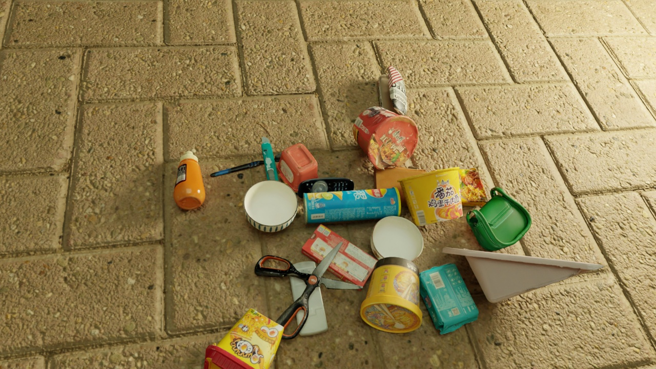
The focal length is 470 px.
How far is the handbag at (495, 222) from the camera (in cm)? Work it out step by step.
Opposite edges: (479, 244), (520, 204)
Physical span ≈ 13.2 cm
Span in the image = sqrt((520 - 479)^2 + (244 - 204)^2) = 57 px
Distance from the camera = focal length * physical span / span in the image = 470 * 13.2 / 57 = 108.8 cm
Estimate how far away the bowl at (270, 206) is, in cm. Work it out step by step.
Opposite edges: (243, 206), (298, 206)
Physical span ≈ 11.9 cm
Span in the image = 298 - 243 = 55 px
Distance from the camera = focal length * physical span / span in the image = 470 * 11.9 / 55 = 101.7 cm
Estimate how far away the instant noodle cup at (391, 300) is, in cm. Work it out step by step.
Opposite edges: (391, 257), (391, 332)
Physical span ≈ 15.1 cm
Span in the image = 332 - 257 = 75 px
Distance from the camera = focal length * physical span / span in the image = 470 * 15.1 / 75 = 94.6 cm
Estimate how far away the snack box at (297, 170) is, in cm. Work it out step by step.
Opposite edges: (293, 144), (316, 178)
Physical span ≈ 9.3 cm
Span in the image = sqrt((316 - 293)^2 + (178 - 144)^2) = 41 px
Distance from the camera = focal length * physical span / span in the image = 470 * 9.3 / 41 = 106.6 cm
